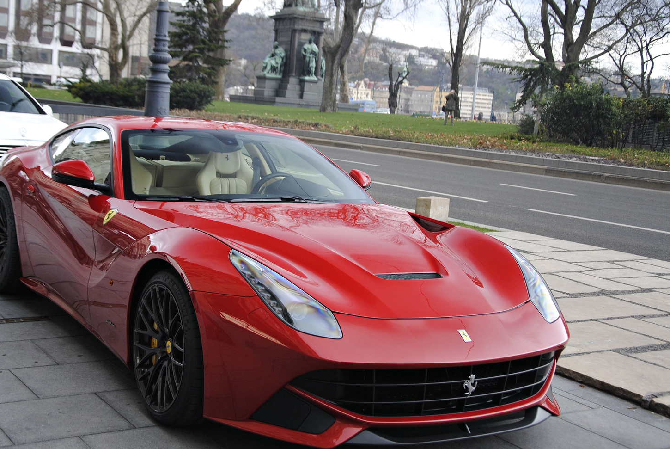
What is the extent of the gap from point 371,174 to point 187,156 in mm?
11322

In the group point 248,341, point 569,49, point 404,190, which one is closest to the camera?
point 248,341

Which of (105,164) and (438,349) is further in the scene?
(105,164)

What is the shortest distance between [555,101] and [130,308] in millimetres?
22364

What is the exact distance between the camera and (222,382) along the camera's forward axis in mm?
2677

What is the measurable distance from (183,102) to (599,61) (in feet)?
74.2

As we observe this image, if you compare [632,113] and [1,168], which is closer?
[1,168]

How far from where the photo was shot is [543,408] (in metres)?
2.97

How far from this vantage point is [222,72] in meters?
47.8

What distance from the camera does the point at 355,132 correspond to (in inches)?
1037

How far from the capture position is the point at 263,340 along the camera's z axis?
256 cm

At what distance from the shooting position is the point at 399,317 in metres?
2.70

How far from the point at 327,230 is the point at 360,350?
930 mm

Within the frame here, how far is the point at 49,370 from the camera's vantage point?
3570mm

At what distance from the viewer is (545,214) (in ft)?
36.5

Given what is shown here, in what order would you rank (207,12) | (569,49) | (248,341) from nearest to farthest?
1. (248,341)
2. (569,49)
3. (207,12)

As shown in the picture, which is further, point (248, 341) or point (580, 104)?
point (580, 104)

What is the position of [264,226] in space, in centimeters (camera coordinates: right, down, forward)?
(-32, 1, 324)

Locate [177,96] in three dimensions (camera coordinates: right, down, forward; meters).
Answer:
(-6.76, -5.48, 30.95)

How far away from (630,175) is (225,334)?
55.2ft

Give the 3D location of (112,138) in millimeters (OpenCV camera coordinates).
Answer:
(-1245, -478, 4024)

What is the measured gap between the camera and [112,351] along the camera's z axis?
137 inches

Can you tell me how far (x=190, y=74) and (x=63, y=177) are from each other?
34.0 m
